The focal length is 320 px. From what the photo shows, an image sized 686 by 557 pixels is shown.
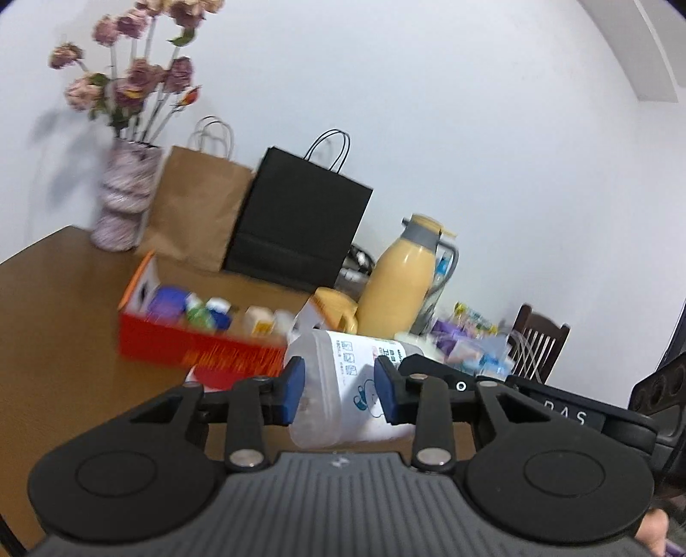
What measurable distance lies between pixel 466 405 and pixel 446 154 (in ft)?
2.940

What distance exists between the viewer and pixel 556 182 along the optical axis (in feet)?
3.328

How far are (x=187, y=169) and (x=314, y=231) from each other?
32.4 cm

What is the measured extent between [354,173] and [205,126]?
0.391m

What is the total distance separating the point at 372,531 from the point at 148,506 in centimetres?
3.9

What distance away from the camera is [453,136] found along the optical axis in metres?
0.823

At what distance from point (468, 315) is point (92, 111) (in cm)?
114.6

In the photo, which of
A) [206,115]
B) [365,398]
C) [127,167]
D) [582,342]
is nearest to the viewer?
[365,398]

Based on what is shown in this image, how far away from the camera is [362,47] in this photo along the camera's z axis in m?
0.657

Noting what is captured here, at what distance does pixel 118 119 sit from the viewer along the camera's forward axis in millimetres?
463

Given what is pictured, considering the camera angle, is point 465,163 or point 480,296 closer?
point 465,163

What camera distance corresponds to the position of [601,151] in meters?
1.054

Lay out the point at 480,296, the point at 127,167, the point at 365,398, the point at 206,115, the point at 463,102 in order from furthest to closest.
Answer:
the point at 480,296
the point at 463,102
the point at 206,115
the point at 127,167
the point at 365,398

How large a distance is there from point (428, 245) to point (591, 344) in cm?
139.1

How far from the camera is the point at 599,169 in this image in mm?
1089

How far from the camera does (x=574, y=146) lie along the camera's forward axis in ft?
3.235

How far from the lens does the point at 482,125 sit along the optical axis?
2.740 feet

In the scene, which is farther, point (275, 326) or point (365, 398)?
point (275, 326)

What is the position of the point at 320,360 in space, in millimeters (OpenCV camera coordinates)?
(-10, 34, 142)

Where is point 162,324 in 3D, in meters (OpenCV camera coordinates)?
(-0.202, 0.044, 0.320)

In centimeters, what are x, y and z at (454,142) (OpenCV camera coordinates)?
(33.0, -41.8, 83.1)

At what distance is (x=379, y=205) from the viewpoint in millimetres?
838

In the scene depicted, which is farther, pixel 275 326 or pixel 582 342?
pixel 582 342
